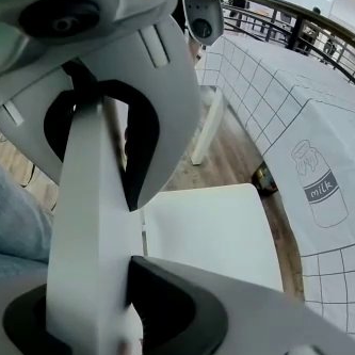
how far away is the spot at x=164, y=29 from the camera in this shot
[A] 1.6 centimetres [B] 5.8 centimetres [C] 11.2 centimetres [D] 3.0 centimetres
B
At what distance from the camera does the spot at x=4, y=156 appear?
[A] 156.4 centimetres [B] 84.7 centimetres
B
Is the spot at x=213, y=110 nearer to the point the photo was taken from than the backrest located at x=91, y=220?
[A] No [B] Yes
A
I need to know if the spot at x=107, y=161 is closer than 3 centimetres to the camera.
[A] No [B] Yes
A
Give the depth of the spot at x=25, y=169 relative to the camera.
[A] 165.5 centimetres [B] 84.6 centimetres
B
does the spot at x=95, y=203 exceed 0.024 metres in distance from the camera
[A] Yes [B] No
A
